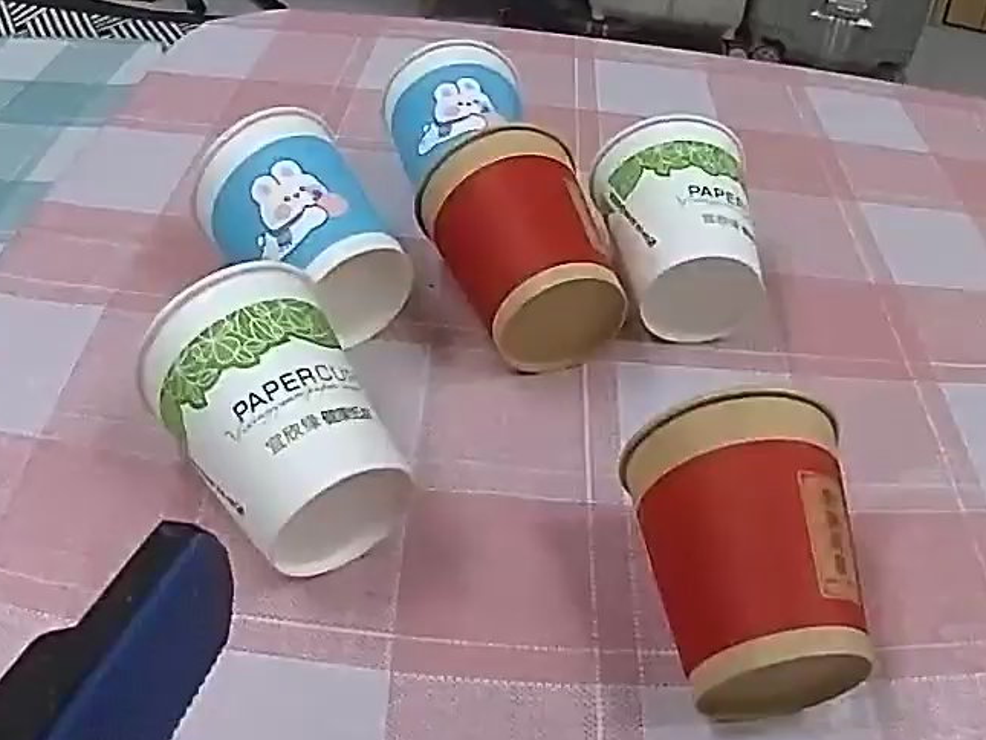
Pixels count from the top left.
the red paper cup near (734, 483)_width: 0.059 m.
distance from camera to the red paper cup near (734, 483): 0.265 m.
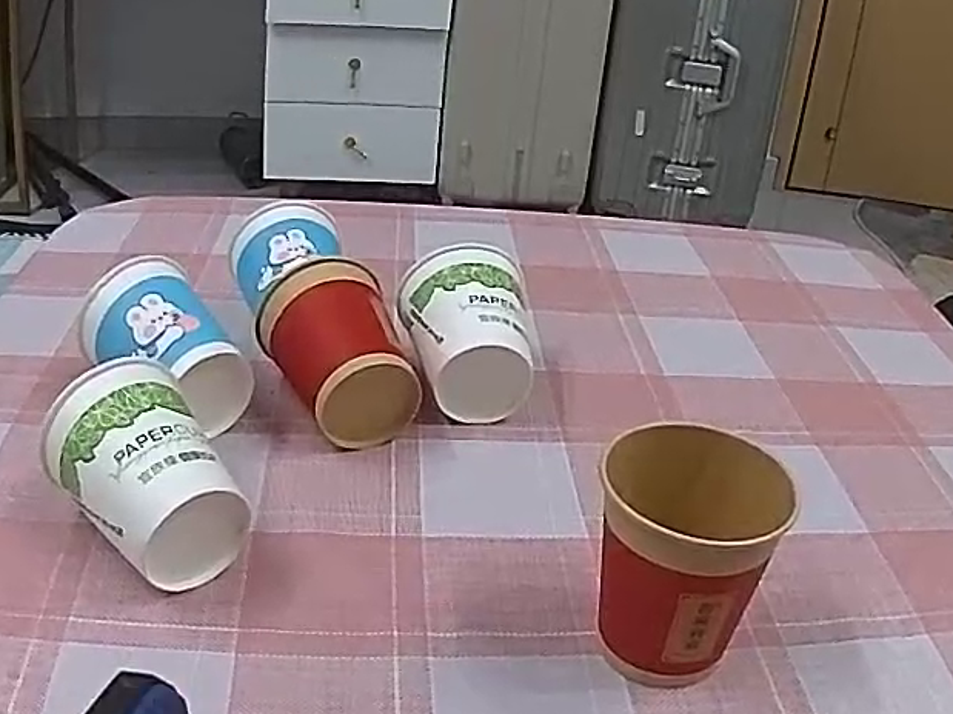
distance from camera to the red paper cup near (696, 502): 0.379 m.
